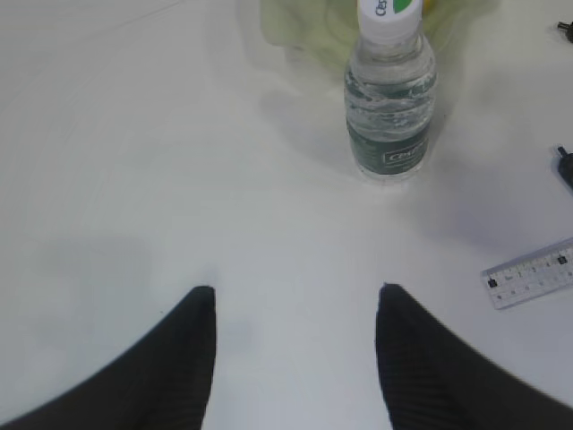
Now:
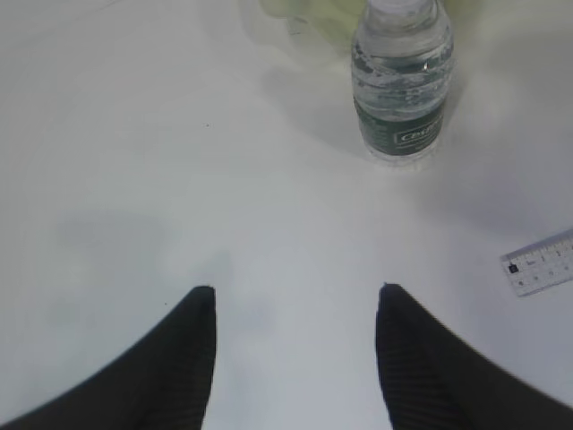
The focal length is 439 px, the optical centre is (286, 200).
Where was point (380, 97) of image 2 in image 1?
[370, 119]
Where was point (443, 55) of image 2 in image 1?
[427, 83]
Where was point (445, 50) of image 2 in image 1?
[428, 79]
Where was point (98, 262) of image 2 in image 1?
[96, 271]
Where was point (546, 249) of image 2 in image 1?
[523, 265]
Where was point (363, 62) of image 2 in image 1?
[355, 87]
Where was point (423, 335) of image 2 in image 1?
on the gripper
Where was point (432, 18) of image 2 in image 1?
[417, 50]
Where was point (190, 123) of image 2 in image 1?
[191, 140]
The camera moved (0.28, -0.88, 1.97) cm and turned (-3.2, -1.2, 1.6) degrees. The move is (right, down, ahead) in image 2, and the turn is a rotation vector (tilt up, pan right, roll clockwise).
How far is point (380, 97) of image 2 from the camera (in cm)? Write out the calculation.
Match in image 1: (370, 119)
Lens distortion: small
With the camera's turn undone = (370, 119) rotated by (3.2, 1.2, -1.6) degrees = (378, 90)
Disparity in y = 90 - 97 = -7 px, too small to triangulate
Depth by eye ≈ 25.9 cm
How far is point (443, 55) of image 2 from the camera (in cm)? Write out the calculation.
Match in image 1: (427, 83)
Lens distortion: small
With the camera's turn undone = (427, 83) rotated by (3.2, 1.2, -1.6) degrees = (436, 51)
Disparity in x = 436 - 443 = -7 px, too small to triangulate
Depth by eye ≈ 23.7 cm
